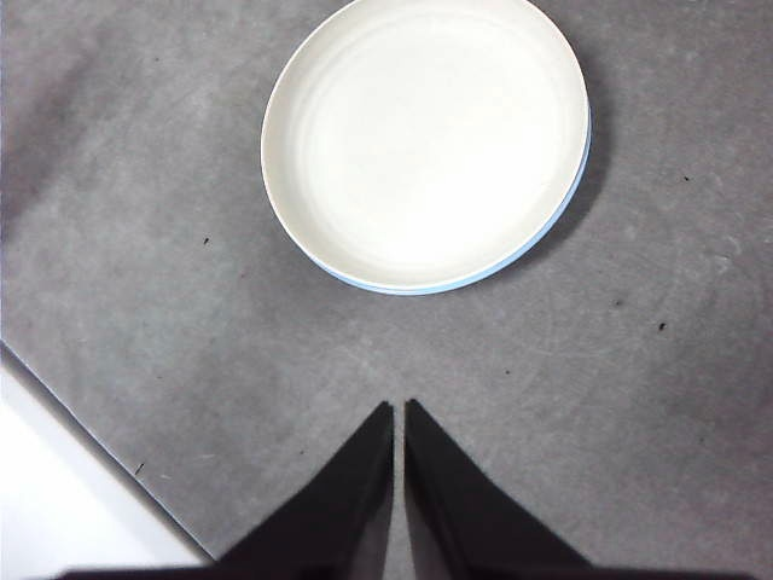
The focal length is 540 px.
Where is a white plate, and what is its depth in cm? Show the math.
Location: (425, 138)
Edges: (261, 148), (588, 148)
Size in the image = 588 - 261 = 327 px
Real size ~ 20.7 cm
Distance from the camera = focal length * real size / size in the image = 540 * 20.7 / 327 = 34.2 cm
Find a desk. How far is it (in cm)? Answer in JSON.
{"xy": [675, 400], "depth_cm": 28.1}
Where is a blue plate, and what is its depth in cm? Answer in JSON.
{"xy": [562, 202], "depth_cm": 29.7}
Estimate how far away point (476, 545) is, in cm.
7.0
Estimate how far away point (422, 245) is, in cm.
33.5
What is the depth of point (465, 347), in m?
0.320
